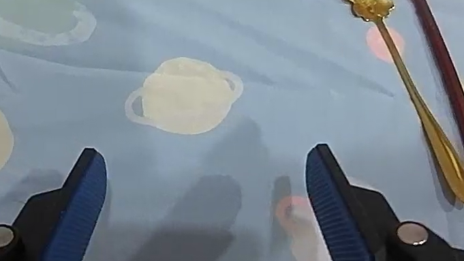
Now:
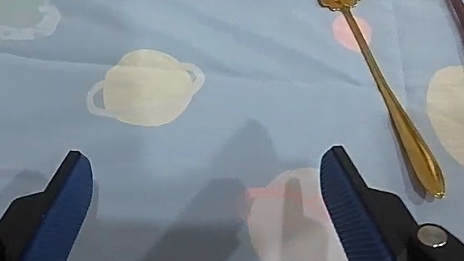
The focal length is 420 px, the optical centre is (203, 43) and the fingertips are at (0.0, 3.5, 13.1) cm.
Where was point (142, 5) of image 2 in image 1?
[177, 12]
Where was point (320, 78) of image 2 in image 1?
[355, 88]
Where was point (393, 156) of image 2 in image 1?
[425, 164]
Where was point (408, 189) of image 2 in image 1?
[439, 196]
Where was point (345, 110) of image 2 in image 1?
[379, 120]
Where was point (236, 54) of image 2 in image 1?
[273, 63]
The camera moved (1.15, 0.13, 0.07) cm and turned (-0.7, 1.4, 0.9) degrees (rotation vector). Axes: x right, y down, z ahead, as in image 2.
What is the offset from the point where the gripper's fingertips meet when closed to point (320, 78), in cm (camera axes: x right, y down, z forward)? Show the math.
In image 1: (355, 88)
Lens distortion: too large to triangulate
Estimated depth ≈ 16.9 cm
Right of the camera = (x - centre x) · depth / focal length = (320 - 203) · 16.9 / 420 = 4.7 cm
Down from the camera = (y - centre y) · depth / focal length = (78 - 43) · 16.9 / 420 = 1.4 cm
From the fingertips = (right, down, depth) - fingertips = (4.7, 1.4, 16.9) - (0.0, 3.5, 13.1) = (4.7, -2.1, 3.8) cm
Would closing now pinch that exact spot? no
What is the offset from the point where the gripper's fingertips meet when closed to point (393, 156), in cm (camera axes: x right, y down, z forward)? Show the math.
In image 1: (425, 164)
Lens distortion: too large to triangulate
Estimated depth ≈ 15.1 cm
Right of the camera ≈ 7.6 cm
Down from the camera ≈ 4.5 cm
From the fingertips = (right, down, depth) - fingertips = (7.6, 4.5, 15.1) - (0.0, 3.5, 13.1) = (7.6, 1.0, 2.0) cm
Would closing now pinch that exact spot? no
